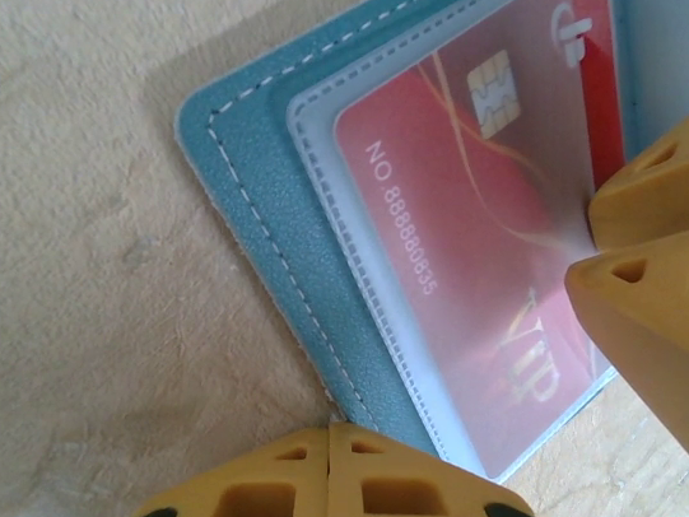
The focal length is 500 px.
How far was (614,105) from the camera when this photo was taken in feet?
0.30

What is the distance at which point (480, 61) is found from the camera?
0.08 metres

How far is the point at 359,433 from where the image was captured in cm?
8.5

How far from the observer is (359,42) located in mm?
67

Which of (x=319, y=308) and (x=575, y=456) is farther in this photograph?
(x=575, y=456)

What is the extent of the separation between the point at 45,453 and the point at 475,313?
0.07m

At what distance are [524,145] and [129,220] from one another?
0.208 ft

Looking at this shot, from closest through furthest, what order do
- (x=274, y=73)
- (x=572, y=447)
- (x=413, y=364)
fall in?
(x=274, y=73)
(x=413, y=364)
(x=572, y=447)

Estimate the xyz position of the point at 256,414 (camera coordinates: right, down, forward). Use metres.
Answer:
(-0.015, 0.027, 0.084)

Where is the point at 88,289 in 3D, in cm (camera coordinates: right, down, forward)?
(-3.5, 0.4, 6.5)

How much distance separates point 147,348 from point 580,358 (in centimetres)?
9.0

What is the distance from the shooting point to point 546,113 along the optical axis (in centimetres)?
8.5

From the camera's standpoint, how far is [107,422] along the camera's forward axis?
7.2 cm

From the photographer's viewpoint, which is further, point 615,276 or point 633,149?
point 633,149

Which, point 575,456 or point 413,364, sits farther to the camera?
point 575,456

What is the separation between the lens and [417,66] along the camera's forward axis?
2.79 inches

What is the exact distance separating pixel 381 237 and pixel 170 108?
35 mm

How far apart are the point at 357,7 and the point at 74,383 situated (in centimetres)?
6.5

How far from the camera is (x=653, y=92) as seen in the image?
98 mm

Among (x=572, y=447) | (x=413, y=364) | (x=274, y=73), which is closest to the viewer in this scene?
(x=274, y=73)

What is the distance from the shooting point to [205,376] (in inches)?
3.04

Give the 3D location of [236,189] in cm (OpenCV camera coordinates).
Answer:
(-1.4, -0.9, 6.5)

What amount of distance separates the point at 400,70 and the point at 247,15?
0.02 metres
